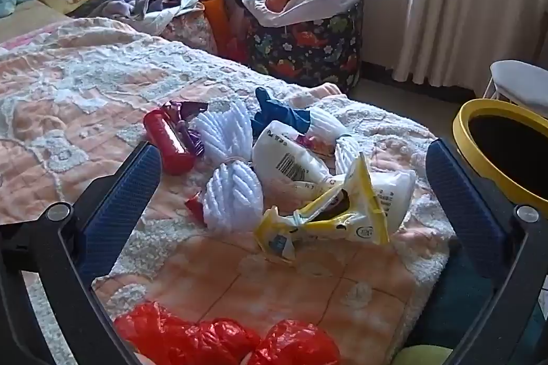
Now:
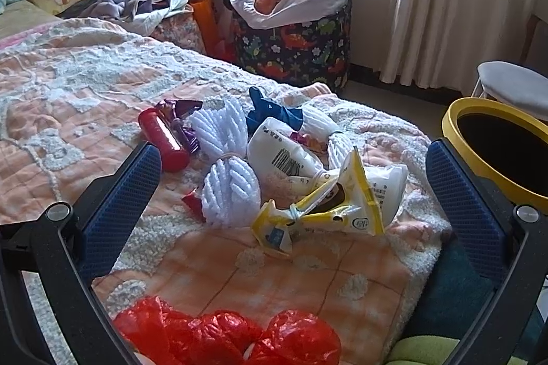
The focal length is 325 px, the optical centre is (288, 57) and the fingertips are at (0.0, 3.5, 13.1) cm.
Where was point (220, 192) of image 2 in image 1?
[222, 197]
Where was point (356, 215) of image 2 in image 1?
[360, 224]
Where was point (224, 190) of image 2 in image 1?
[226, 195]
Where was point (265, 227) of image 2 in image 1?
[268, 233]
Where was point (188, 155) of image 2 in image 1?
[193, 158]
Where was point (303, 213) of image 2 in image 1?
[307, 220]
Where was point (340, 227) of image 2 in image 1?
[344, 235]
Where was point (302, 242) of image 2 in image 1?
[306, 249]
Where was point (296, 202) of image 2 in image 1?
[300, 208]
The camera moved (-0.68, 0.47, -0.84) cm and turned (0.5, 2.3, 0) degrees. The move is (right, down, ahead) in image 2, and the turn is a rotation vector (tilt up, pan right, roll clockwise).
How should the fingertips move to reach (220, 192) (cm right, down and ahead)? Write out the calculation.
Match in image 1: (222, 197)
Lens distortion: significant, but it mostly cancels in the depth
Without the rotation = (222, 197) rotated by (-0.5, -2.3, 0) degrees = (208, 202)
Parallax in x = 208 - 220 = -12 px
Pixels from centre = 208 - 288 = -80 px
Depth = (focal length * move right - pixels from centre * move ahead) / parallax = (325 * (-0.68) - (-80) * (-0.84)) / (-12) = (-221 - 67.2) / (-12) = -288.2 / (-12) = 24.0 cm
Right of the camera: about -5.4 cm
Down from the camera: about 10.7 cm
Offset = (right, down, depth) - fingertips = (-5.4, 10.7, 24.0) - (0.0, 3.5, 13.1) = (-5.4, 7.2, 10.9) cm
Between the fingers? no
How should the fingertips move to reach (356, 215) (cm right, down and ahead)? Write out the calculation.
Match in image 1: (360, 224)
Lens distortion: too large to triangulate
Depth: about 22.4 cm
Right of the camera: about 5.2 cm
Down from the camera: about 12.1 cm
Offset = (right, down, depth) - fingertips = (5.2, 12.1, 22.4) - (0.0, 3.5, 13.1) = (5.2, 8.6, 9.3) cm
Between the fingers? no
